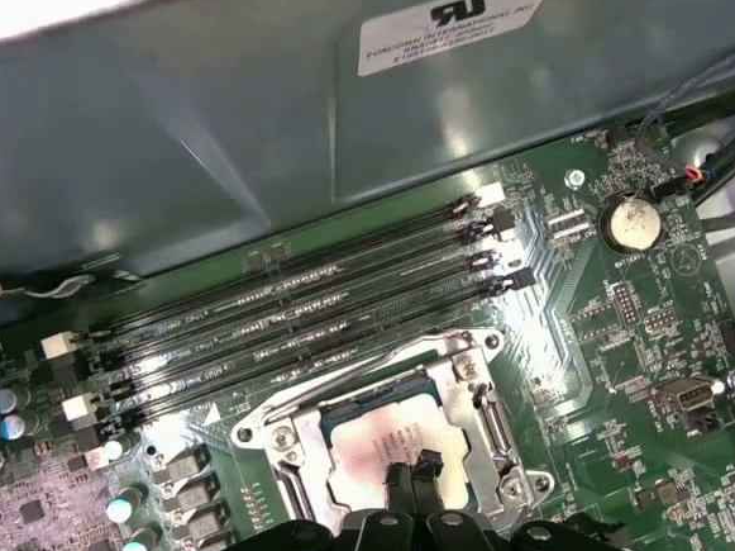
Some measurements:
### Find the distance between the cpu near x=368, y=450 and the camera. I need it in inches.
6.8 inches

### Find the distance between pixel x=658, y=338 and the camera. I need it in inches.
7.5 inches

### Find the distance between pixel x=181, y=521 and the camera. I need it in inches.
6.8 inches

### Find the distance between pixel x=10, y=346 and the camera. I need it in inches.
6.9 inches

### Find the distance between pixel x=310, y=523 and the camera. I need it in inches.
4.0 inches

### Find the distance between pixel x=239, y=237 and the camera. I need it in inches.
7.0 inches

